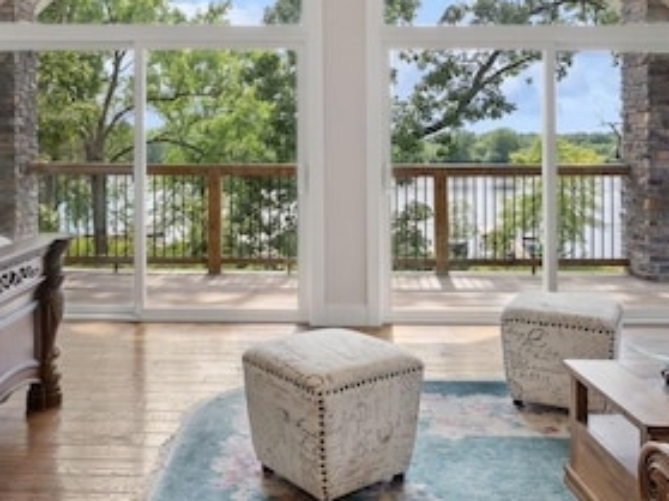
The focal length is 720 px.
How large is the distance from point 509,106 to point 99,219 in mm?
2878

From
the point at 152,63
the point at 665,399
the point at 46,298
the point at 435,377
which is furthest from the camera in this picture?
the point at 152,63

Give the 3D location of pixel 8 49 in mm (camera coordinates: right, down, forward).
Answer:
(-2204, -1358, 4579)

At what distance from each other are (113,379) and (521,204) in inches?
114

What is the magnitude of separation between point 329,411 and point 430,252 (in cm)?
280

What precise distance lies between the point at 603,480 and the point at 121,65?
12.3 feet

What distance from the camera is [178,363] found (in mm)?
3956

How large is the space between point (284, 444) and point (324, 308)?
2315 mm

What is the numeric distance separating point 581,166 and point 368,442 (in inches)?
124

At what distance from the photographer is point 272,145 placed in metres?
4.81

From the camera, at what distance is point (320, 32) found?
454cm

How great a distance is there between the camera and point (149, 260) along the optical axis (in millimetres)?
4954

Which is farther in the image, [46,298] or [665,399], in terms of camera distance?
[46,298]

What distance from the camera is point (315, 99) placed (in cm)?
461

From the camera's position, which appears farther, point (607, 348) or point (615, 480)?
point (607, 348)

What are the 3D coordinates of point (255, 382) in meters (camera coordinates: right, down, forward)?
(-0.28, 0.44, 2.55)

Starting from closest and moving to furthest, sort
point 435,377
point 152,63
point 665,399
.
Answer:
point 665,399
point 435,377
point 152,63

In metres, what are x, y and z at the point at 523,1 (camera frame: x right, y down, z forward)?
(1.25, -1.67, 4.70)

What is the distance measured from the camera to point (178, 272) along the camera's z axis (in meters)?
5.02

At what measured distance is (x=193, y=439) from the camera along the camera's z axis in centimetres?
296

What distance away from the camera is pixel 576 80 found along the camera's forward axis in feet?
15.8

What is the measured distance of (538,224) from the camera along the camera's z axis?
5.02 meters

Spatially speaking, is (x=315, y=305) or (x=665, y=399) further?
(x=315, y=305)
